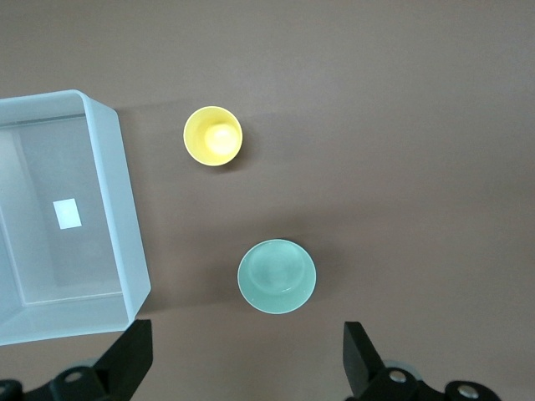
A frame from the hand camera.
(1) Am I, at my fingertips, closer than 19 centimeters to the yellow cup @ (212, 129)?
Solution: no
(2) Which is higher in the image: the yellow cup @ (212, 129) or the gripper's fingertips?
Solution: the yellow cup @ (212, 129)
